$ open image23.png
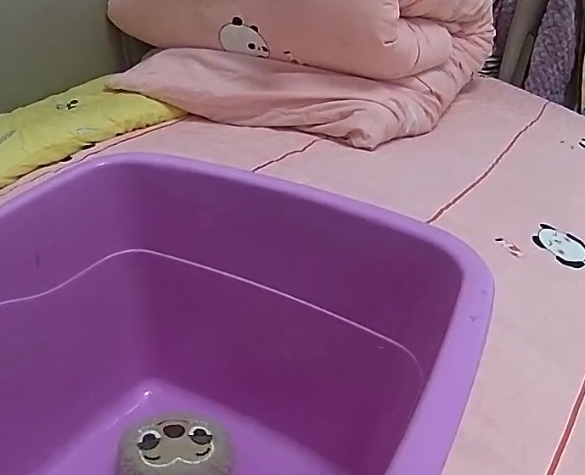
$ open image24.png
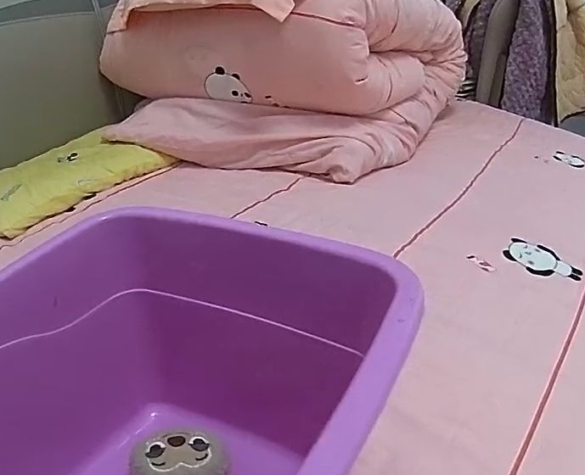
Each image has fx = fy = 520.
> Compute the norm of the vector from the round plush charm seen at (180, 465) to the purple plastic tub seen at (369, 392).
About 200 mm.
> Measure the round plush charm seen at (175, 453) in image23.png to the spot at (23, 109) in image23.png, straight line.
About 846 mm.
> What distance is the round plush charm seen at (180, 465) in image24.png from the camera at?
About 343 mm.
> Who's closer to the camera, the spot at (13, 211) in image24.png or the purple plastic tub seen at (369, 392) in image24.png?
The purple plastic tub seen at (369, 392) in image24.png.
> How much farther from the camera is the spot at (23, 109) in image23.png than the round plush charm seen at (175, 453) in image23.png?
About 605 mm.
